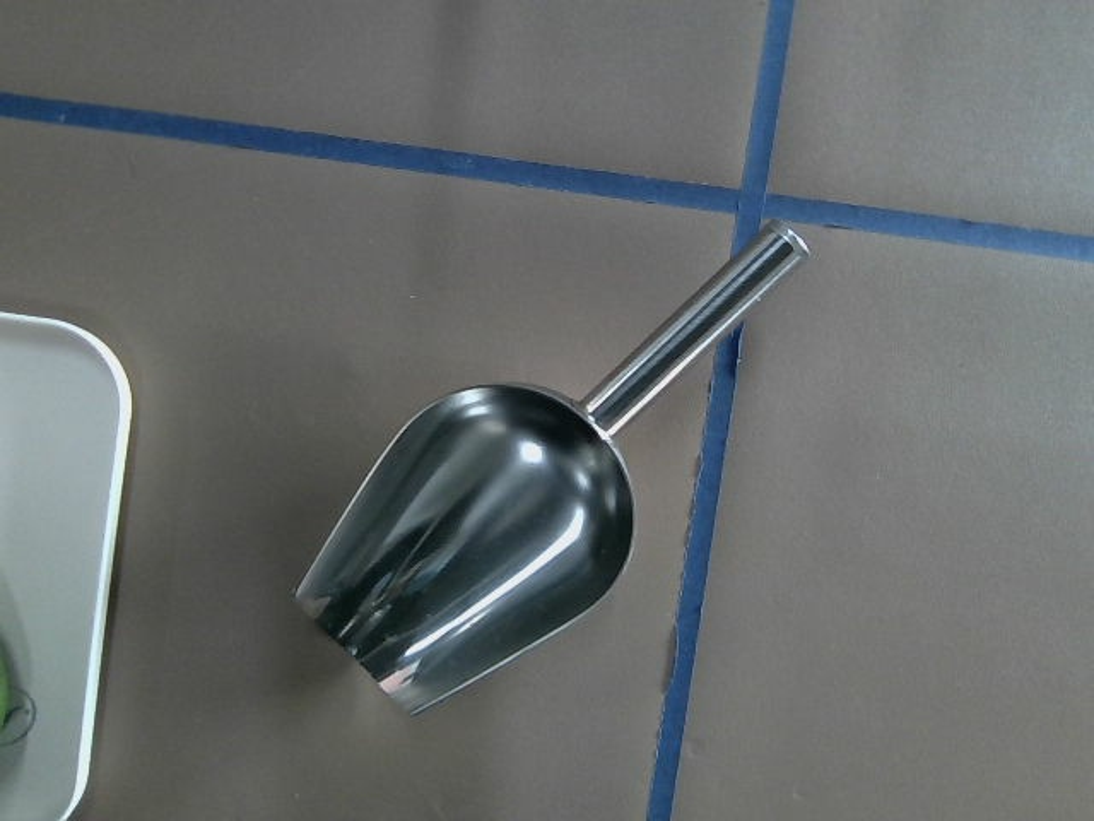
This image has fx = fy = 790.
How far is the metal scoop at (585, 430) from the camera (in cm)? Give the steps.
Actual size ≈ 23.6 cm
Endpoints: (354, 657), (790, 230)
Apparent size = sqrt((790 - 354)^2 + (657 - 230)^2) = 610 px
Distance = focal length * actual size / apparent size = 790 * 23.6 / 610 = 30.6 cm
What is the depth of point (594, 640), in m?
0.335
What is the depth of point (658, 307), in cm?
32.8
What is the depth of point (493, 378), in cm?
33.1
